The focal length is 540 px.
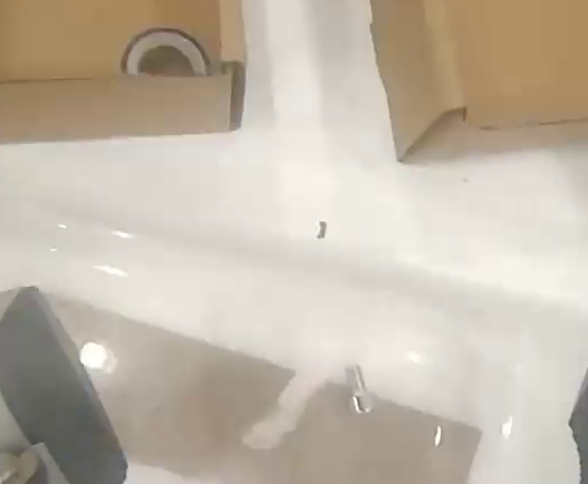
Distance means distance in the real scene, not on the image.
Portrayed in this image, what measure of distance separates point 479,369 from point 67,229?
20.0 centimetres

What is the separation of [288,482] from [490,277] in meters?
0.139

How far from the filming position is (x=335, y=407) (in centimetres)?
23.9

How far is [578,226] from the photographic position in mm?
270

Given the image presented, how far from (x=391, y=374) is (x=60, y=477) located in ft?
0.619

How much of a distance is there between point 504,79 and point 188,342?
203mm

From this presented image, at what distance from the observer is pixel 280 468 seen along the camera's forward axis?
0.759 ft

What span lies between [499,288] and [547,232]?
0.040 metres

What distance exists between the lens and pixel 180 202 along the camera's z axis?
0.246 meters

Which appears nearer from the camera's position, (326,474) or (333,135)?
(326,474)

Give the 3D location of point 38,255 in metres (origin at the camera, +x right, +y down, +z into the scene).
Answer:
(-0.108, 0.006, 0.235)

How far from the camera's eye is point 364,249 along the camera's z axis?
253mm

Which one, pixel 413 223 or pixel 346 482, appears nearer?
pixel 346 482

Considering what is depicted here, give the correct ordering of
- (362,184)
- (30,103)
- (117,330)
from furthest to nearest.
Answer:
(362,184), (117,330), (30,103)

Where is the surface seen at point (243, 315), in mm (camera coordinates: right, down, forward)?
(-22, 33, 241)

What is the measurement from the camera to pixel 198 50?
0.793 feet

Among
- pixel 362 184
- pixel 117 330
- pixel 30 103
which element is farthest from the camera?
pixel 362 184

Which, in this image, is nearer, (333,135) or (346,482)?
(346,482)

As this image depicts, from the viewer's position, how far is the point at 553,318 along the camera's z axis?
26.0 cm

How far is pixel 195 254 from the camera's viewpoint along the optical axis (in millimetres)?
243

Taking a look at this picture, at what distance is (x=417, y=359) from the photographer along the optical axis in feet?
0.812

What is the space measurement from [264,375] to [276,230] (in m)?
0.066

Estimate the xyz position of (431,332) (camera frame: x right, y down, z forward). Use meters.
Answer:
(0.066, 0.043, 0.251)
